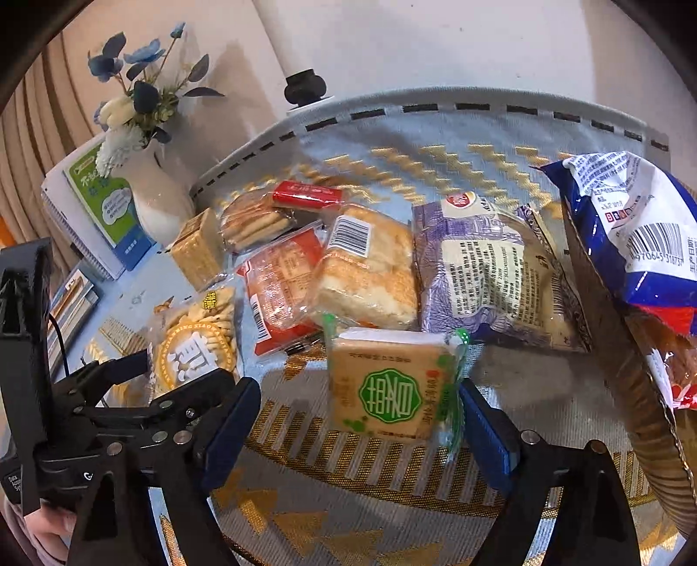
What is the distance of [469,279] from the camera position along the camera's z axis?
0.107 meters

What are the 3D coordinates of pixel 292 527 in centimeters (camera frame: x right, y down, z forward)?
(-2.7, 10.1, 9.0)

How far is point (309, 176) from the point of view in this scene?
8.67 inches

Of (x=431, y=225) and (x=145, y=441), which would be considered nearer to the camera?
(x=145, y=441)

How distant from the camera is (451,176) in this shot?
186 mm

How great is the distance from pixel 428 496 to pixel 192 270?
0.807 feet

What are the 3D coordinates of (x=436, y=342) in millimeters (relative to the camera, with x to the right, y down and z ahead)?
(30, 13, 91)

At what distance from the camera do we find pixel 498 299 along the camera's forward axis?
0.104 m

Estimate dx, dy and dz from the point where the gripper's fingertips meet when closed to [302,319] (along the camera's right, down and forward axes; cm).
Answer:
(-2.7, -3.0, 1.3)

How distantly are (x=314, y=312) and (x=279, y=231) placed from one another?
11.5 centimetres

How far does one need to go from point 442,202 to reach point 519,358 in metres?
0.098

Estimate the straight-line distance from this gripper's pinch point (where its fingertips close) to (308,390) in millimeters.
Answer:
28

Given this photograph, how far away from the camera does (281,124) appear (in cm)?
18.4

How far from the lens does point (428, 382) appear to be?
0.094 meters

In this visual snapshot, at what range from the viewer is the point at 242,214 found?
0.662ft

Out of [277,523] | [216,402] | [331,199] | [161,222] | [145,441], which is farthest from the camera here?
[161,222]

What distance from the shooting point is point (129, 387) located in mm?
174

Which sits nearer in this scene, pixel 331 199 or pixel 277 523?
pixel 277 523

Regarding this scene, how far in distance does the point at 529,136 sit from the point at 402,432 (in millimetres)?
221

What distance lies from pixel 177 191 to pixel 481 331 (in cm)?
41.7

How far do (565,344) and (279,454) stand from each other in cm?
15.2

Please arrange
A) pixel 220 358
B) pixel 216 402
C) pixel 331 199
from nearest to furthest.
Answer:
pixel 216 402 → pixel 220 358 → pixel 331 199

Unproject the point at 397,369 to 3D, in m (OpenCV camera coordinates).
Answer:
(0.017, 0.023, 0.096)

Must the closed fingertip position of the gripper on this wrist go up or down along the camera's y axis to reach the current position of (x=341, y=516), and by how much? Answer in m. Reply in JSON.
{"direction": "down", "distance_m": 0.055}

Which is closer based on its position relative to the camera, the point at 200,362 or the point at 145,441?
the point at 145,441

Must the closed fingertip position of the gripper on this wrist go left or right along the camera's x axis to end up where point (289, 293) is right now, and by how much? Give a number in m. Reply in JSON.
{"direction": "left", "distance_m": 0.035}

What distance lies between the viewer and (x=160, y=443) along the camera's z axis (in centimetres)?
6.1
